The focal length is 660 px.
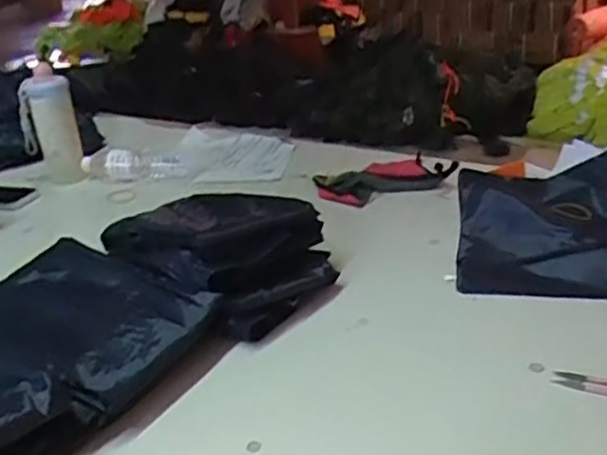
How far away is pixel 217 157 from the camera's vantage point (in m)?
1.472

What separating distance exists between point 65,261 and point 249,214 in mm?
248

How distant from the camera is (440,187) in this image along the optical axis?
4.015 feet

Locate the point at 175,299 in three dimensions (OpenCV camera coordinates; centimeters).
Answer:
(-15.5, 8.8, 81.7)

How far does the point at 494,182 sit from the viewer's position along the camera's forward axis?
1.129m

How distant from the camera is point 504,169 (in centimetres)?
120.2

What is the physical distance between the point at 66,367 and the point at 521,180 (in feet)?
2.584

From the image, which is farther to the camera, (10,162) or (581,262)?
(10,162)

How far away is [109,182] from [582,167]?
907 millimetres

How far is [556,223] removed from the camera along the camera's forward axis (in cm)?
99.8

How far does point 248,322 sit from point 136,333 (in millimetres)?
138

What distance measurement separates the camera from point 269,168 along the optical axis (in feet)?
4.524

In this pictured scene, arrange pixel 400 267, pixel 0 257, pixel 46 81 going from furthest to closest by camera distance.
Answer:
1. pixel 46 81
2. pixel 0 257
3. pixel 400 267

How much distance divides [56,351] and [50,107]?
72.8 cm

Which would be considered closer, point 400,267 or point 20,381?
point 20,381

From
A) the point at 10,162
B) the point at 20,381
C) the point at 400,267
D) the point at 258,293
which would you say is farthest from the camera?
the point at 10,162

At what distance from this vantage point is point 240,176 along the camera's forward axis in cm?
141.2

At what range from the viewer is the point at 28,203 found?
1.281 m

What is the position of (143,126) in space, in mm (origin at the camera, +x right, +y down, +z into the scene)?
(-396, -252, 1673)

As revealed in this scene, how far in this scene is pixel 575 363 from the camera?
3.022ft

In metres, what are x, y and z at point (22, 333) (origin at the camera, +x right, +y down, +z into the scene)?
(-0.305, 0.116, 0.741)

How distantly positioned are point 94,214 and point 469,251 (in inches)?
26.37

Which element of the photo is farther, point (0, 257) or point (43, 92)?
point (43, 92)
